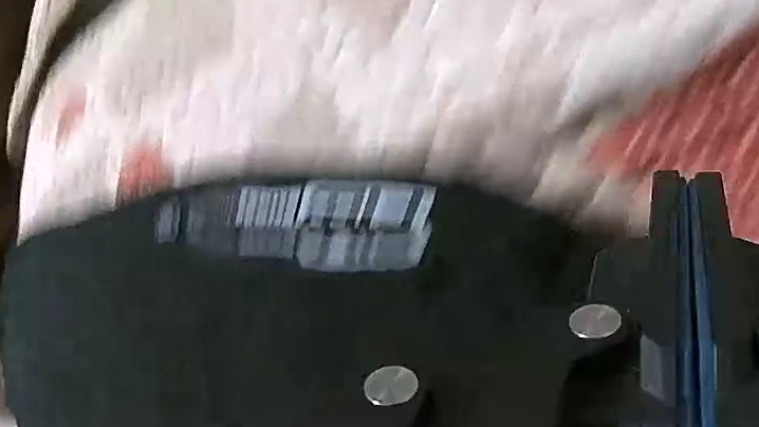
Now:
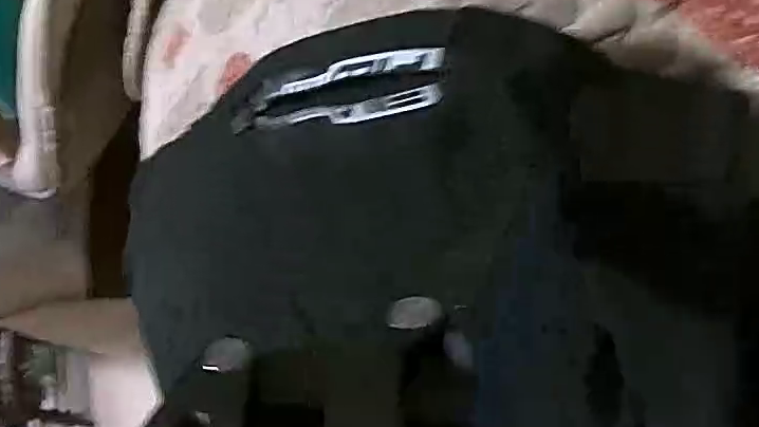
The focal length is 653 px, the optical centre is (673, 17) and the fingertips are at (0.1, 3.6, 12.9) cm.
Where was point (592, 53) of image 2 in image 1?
[557, 221]
